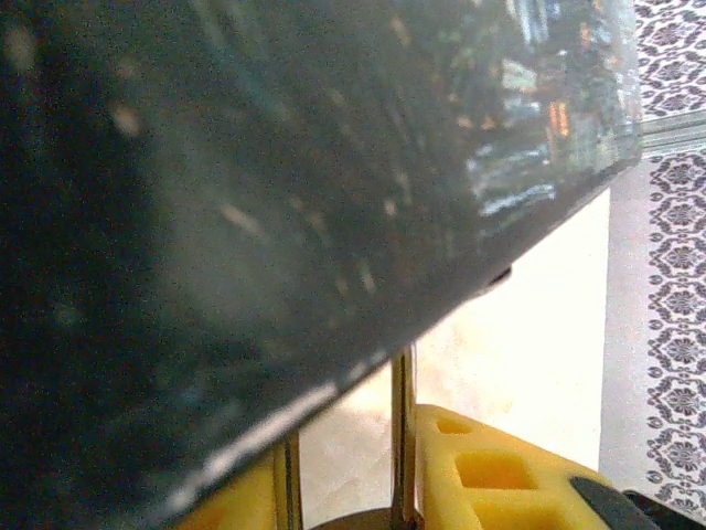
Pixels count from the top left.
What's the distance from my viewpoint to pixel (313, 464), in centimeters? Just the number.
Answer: 14.0
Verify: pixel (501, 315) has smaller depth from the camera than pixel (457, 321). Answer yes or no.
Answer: no
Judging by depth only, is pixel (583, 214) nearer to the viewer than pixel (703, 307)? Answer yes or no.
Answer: yes
